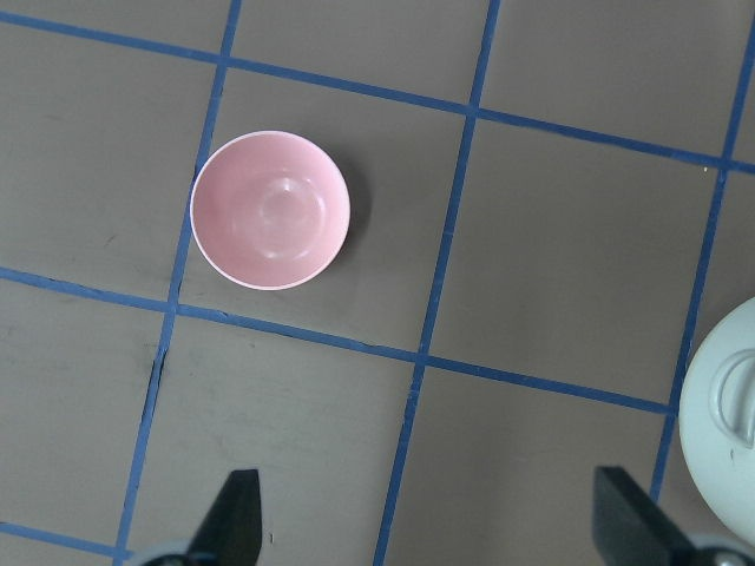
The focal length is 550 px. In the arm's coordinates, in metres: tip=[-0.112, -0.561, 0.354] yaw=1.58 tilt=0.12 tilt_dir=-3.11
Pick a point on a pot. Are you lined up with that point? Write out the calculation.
Pot: pixel (722, 414)
Where the gripper would land: (396, 352)
Error right in the image ≈ 0.288 m
Error up in the image ≈ -0.055 m
Image right, in the arm's axes = (cos(yaw), sin(yaw)) = (cos(1.58), sin(1.58)) = (-0.009, 1.000)
Image up, in the arm's axes = (-sin(yaw), cos(yaw)) = (-1.000, -0.009)
Move = error right × image right + error up × image up = 0.288 × (-0.009, 1.000) + (-0.055) × (-1.000, -0.009) = (0.052, 0.288) m
Target = tip + move = (-0.112, -0.561) + (0.052, 0.288) = (-0.060, -0.273) m
Distance to move = √(0.052² + 0.288²) = 0.293 m
Lined up (within 0.02 m)? 0.293 ≥ 0.02, so no
